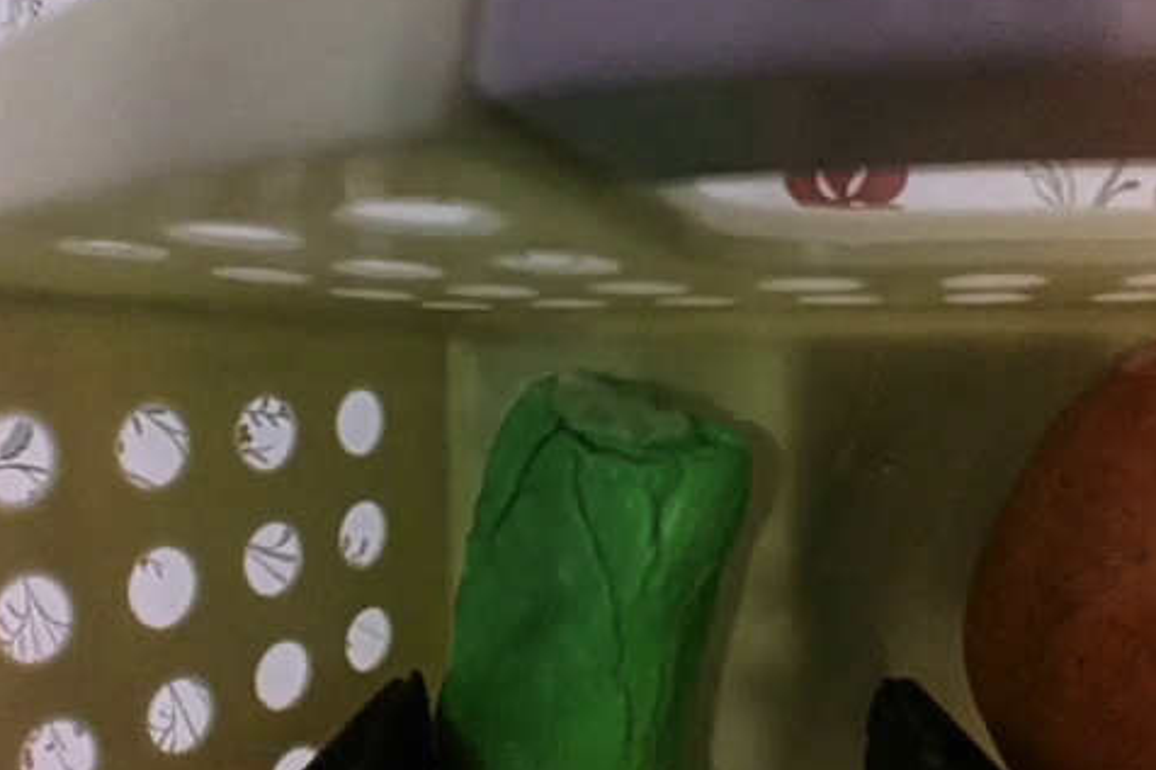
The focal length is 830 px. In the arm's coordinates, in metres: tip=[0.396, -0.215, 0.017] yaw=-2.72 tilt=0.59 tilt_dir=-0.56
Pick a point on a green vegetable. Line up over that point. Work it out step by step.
Green vegetable: pixel (588, 630)
Where the gripper would land: (651, 721)
Gap right in the picture ~ 0.000 m
Gap up in the picture ~ 0.020 m
Picture right, in the arm's axes = (cos(yaw), sin(yaw)) = (cos(-2.72), sin(-2.72)) = (-0.912, -0.409)
Picture up, in the arm's axes = (-sin(yaw), cos(yaw)) = (0.409, -0.912)
Move = gap right * picture right + gap up * picture up = 0.000 * (-0.912, -0.409) + 0.020 * (0.409, -0.912) = (0.008, -0.018) m
Target = tip + move = (0.396, -0.215) + (0.008, -0.018) = (0.404, -0.233) m
Length of the move = sqrt(0.008**2 + (-0.018)**2) = 0.01970 m
Lined up before moving (within 0.02 m)? 0.01970 < 0.02, so yes
